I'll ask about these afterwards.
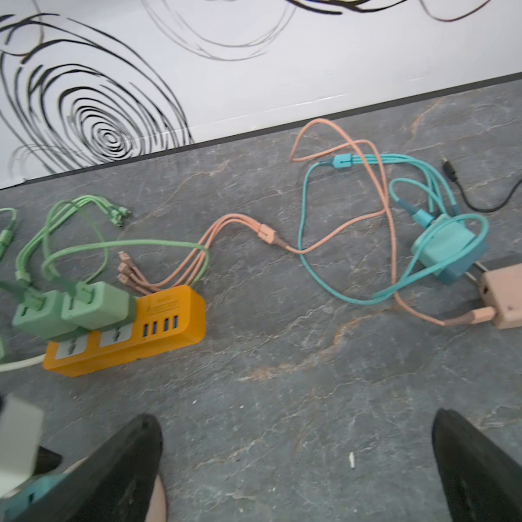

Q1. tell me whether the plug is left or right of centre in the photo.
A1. Right

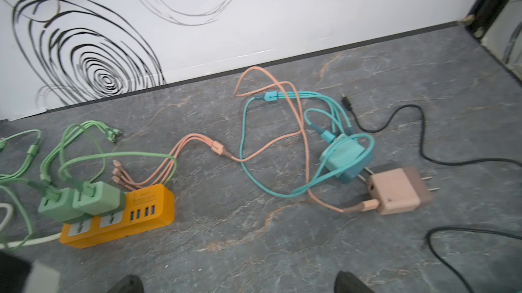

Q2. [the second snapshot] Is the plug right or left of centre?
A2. Right

